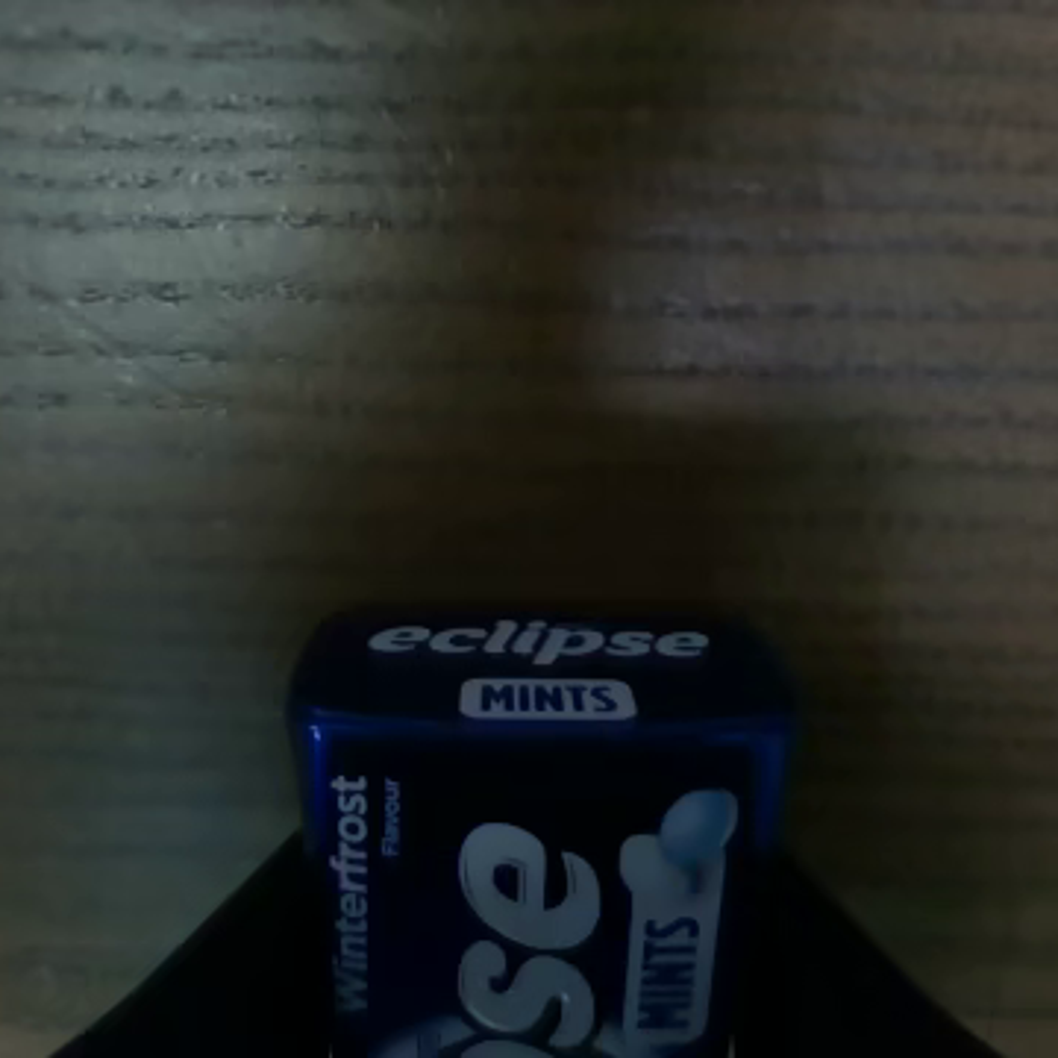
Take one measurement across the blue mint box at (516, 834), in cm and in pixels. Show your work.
Actual span ≈ 3.3 cm
Endpoints: (307, 834), (777, 834)
Span in pixels = 777 - 307 = 470 px
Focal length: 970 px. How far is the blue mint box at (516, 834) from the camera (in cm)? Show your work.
Distance = focal length · actual span / span in pixels = 970 · 3.3 / 470 = 6.8 cm
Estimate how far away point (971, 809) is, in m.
0.10
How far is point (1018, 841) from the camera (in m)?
0.10
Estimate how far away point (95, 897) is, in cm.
9.7
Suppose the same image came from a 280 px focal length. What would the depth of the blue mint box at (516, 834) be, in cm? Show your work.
Distance = focal length · actual span / span in pixels = 280 · 3.3 / 470 = 2.0 cm
